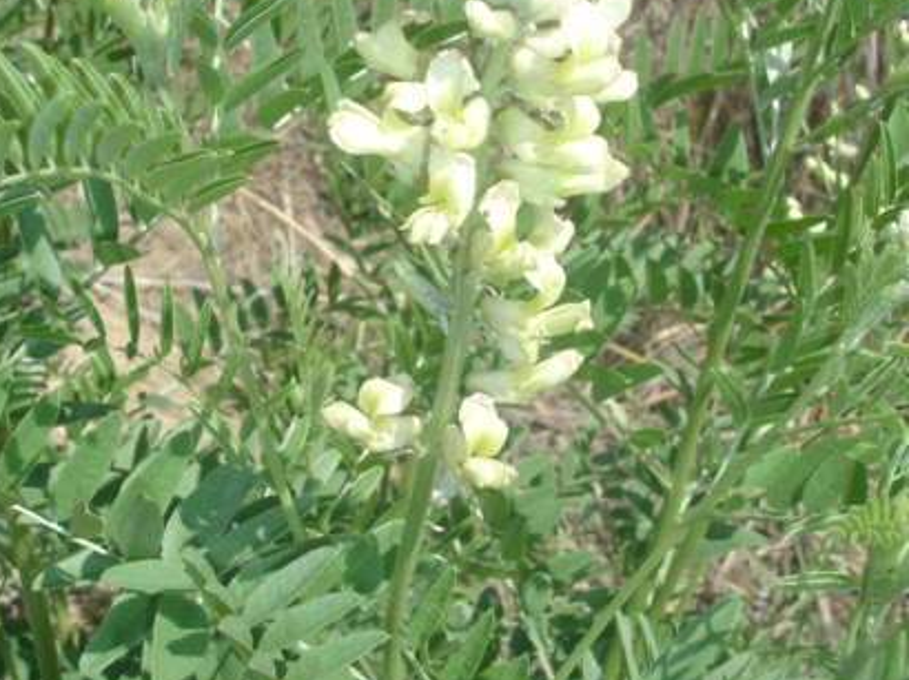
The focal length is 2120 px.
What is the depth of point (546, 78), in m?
0.29
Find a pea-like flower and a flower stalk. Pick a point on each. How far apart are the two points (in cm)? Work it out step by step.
Pea-like flower: pixel (559, 153), depth ~ 29.6 cm
Flower stalk: pixel (491, 227), depth ~ 28.9 cm
Difference in the image plane ~ 1.4 cm
Depth difference = 29.6 - 28.9 = 0.7 cm
Distance = sqrt(difference in the image plane**2 + depth difference**2) = sqrt(1.4**2 + 0.7**2) = 1.6 cm
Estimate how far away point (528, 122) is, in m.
0.30
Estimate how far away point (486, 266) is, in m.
0.29
